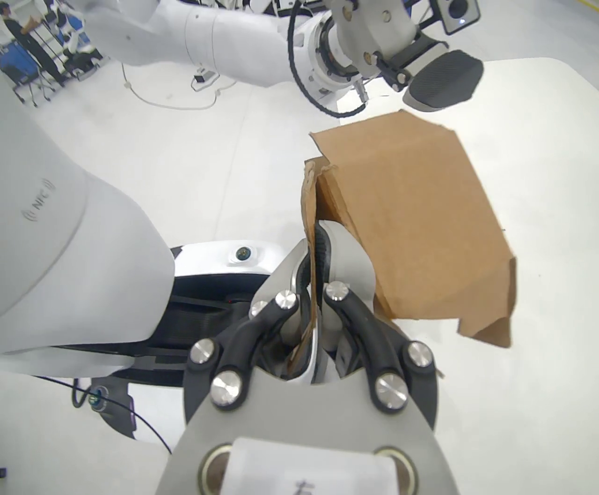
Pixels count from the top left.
point (508,457) distance from lens: 20 centimetres
real distance point (508,457) to point (532,316): 16 centimetres
point (361,21) distance to camera: 17 centimetres
larger camera distance point (177,98) or point (296,148): Point (177,98)
line length point (494,374) to point (177,98): 293 centimetres
viewer distance to point (252,164): 149 centimetres
point (532,316) observed depth: 26 centimetres
